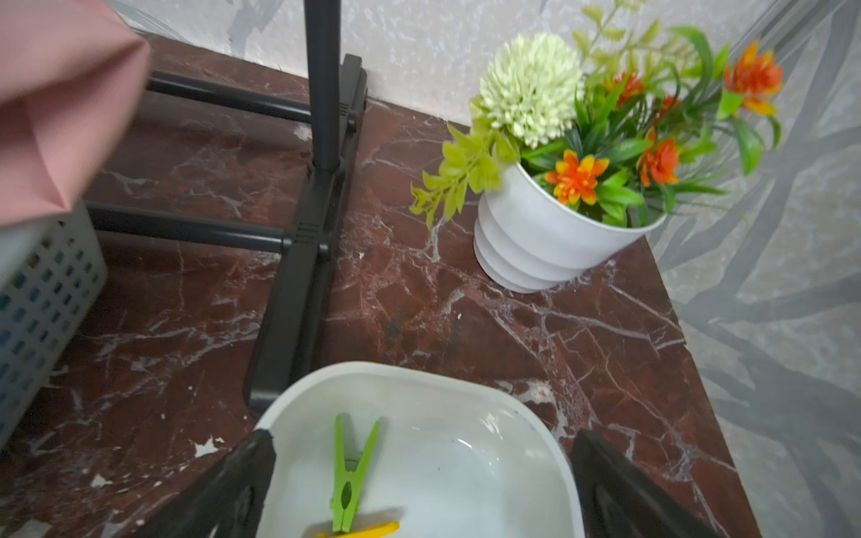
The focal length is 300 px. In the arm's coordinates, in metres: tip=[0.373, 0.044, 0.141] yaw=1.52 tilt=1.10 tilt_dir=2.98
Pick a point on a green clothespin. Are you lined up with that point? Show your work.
Green clothespin: at (350, 470)
Spot straight below the gripper: (382, 473)
Error right in the image ~ -0.020 m
Error up in the image ~ 0.001 m
Image right, in the arm's axes = (cos(yaw), sin(yaw)) = (cos(1.52), sin(1.52)) = (0.051, 0.999)
Image up, in the arm's axes = (-sin(yaw), cos(yaw)) = (-0.999, 0.051)
Move = error right * image right + error up * image up = -0.020 * (0.051, 0.999) + 0.001 * (-0.999, 0.051) = (-0.002, -0.020) m
New position = tip + move = (0.373, 0.044) + (-0.002, -0.020) = (0.371, 0.024) m
Length of the move = sqrt((-0.002)**2 + (-0.020)**2) = 0.02010 m
Lined up (within 0.02 m)? 0.02010 >= 0.02, so no
